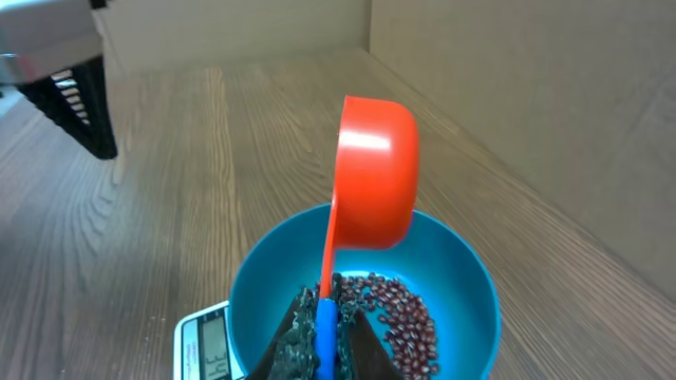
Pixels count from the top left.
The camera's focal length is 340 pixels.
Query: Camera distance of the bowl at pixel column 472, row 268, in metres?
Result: 0.232 m.
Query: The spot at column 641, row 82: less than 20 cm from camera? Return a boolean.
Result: False
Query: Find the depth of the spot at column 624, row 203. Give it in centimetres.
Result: 34.5 cm.
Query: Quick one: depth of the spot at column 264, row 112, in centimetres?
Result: 65.0 cm.
